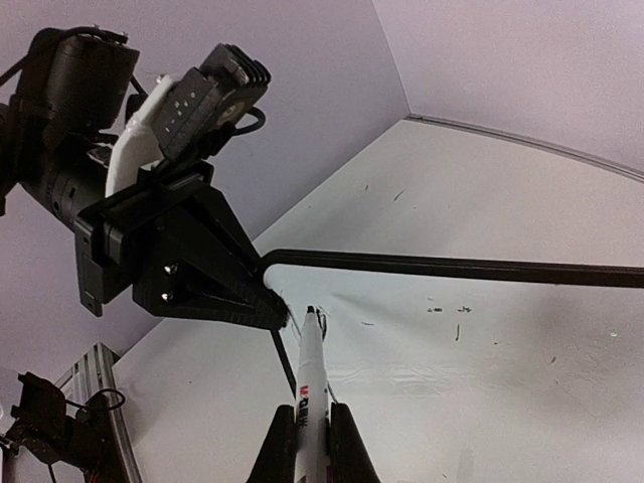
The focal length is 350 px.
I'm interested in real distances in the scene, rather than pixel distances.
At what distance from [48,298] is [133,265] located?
425mm

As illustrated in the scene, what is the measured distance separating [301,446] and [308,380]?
1.05 inches

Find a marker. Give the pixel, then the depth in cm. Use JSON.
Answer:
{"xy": [309, 367], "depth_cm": 11.5}

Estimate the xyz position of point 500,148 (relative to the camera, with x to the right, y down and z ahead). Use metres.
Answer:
(0.291, -0.148, 0.477)

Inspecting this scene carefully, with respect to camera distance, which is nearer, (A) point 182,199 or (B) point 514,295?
(B) point 514,295

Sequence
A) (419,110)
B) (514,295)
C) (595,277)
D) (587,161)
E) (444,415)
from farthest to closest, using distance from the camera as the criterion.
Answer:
1. (419,110)
2. (587,161)
3. (444,415)
4. (514,295)
5. (595,277)

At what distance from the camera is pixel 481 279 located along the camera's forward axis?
114mm

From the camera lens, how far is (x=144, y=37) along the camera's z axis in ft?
1.237

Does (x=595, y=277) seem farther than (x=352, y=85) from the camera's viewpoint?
No

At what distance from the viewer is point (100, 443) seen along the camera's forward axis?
1.133 ft

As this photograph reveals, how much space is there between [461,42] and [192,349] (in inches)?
24.90

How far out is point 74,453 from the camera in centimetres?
30.2

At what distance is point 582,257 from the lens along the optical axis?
0.987ft

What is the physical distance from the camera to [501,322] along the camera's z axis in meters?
0.118

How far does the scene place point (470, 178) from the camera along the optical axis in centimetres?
46.2

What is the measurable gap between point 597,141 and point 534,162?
116mm

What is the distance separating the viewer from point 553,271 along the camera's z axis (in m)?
0.097

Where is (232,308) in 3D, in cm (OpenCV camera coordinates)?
(-4.4, 3.6, 18.2)
